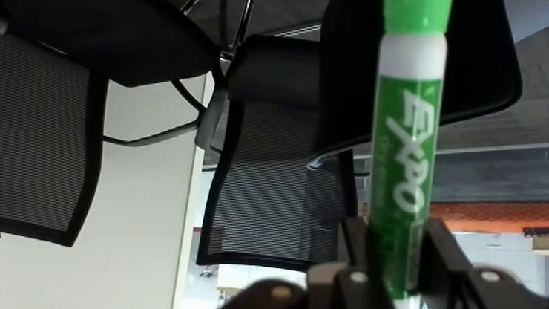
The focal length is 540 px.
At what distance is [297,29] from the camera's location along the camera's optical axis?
2.280 meters

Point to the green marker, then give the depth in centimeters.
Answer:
[409,125], 13.9 centimeters

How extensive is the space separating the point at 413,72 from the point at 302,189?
161.5 centimetres

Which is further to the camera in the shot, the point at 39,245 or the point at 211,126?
the point at 39,245

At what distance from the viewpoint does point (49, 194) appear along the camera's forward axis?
1.561 meters

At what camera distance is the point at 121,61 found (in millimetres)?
1500

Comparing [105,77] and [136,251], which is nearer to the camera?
[105,77]

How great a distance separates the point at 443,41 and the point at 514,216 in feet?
13.281

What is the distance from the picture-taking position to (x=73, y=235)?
5.329ft

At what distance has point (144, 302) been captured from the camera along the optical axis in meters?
2.233

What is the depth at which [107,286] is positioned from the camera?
6.815ft

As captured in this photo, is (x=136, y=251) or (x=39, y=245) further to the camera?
(x=136, y=251)

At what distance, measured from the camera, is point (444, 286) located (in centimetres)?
13.9

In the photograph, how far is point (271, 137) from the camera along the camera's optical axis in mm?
1724

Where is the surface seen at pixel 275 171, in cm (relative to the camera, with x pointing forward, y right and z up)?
(172.0, 0.4, -5.4)

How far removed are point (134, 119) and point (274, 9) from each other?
2.304 feet

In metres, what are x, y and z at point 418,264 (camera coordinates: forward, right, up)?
(0.155, 0.042, -0.032)

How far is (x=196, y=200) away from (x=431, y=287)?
2430 millimetres
